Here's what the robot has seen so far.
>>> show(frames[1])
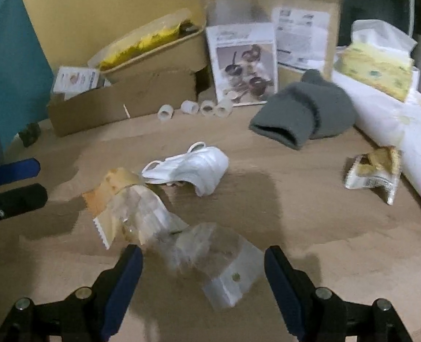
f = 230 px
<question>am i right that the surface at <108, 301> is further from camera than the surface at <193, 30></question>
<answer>Nope.</answer>
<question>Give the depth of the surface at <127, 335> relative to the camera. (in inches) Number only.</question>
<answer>4.6</answer>
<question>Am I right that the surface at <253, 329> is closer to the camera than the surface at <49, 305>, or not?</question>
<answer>Nope.</answer>
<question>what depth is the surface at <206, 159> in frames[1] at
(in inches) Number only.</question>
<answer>7.6</answer>
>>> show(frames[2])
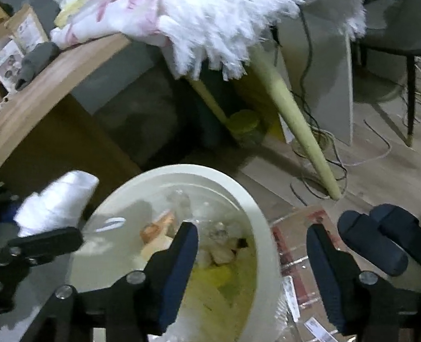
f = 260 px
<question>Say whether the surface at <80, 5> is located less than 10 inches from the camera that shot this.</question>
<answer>Nope.</answer>
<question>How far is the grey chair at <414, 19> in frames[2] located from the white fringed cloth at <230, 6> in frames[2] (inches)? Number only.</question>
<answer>24.1</answer>
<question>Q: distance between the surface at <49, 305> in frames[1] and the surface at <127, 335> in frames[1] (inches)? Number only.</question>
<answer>3.3</answer>
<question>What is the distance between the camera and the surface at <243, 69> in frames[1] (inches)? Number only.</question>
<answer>11.4</answer>
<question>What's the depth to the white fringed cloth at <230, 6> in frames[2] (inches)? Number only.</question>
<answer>8.5</answer>
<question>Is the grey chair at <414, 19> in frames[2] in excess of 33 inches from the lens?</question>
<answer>Nope.</answer>
